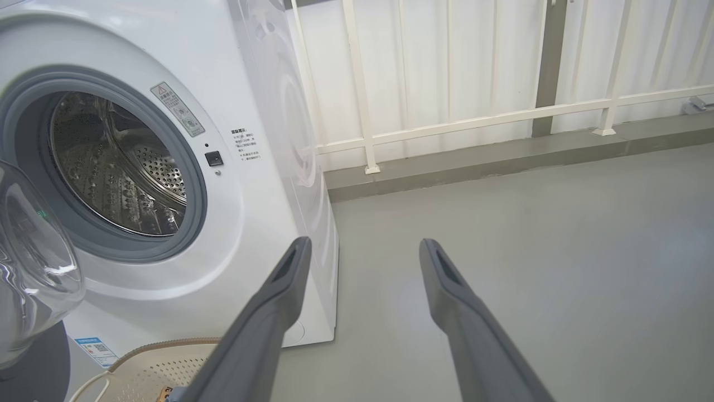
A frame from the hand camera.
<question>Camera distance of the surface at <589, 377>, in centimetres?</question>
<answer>Roughly 45.5 centimetres</answer>
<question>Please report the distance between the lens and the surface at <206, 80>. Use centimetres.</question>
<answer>Roughly 34.7 centimetres</answer>
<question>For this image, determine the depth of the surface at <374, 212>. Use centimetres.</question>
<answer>Roughly 110.3 centimetres</answer>
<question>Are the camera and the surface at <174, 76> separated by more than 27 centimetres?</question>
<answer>Yes</answer>
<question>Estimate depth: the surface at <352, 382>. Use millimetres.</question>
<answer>Roughly 527 millimetres</answer>
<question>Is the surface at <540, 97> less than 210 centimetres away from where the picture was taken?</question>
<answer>Yes</answer>
